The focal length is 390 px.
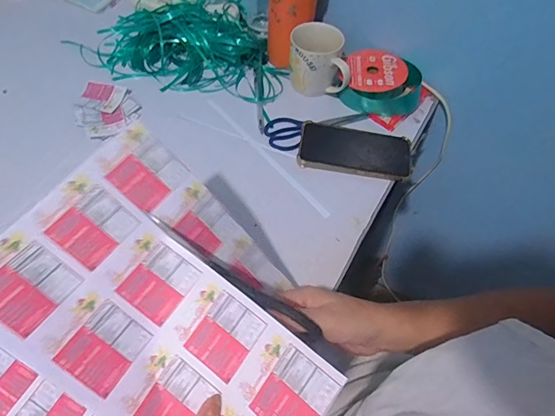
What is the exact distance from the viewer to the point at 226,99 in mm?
653

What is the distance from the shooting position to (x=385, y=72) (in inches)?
25.12

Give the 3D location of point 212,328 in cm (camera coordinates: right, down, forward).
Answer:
(-5.5, 10.1, 32.8)

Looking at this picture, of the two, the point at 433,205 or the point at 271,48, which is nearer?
the point at 271,48

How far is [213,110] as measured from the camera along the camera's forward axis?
64.1 cm

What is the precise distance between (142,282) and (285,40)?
48.2 cm

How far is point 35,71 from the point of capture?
673 millimetres

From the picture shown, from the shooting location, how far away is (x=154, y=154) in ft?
1.162

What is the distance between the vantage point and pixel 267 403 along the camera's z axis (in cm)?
29.6

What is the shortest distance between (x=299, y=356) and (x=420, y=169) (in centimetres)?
61.3

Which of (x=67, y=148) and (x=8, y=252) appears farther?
(x=67, y=148)

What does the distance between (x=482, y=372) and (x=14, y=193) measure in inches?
24.33

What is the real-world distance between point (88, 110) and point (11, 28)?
304 mm

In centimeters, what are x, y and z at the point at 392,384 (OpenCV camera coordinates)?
(8.9, 13.7, 30.3)

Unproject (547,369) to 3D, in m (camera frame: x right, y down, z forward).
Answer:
(0.165, 0.099, 0.240)

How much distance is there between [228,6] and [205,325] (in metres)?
0.625

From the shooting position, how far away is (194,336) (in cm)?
32.9

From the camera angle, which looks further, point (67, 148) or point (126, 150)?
point (67, 148)

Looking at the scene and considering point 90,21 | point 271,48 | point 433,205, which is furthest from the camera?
point 433,205

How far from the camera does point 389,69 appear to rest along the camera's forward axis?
639 millimetres

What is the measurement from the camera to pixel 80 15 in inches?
30.17

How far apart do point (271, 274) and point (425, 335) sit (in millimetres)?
165

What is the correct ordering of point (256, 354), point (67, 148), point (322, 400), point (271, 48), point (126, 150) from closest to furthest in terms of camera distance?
point (322, 400)
point (256, 354)
point (126, 150)
point (67, 148)
point (271, 48)
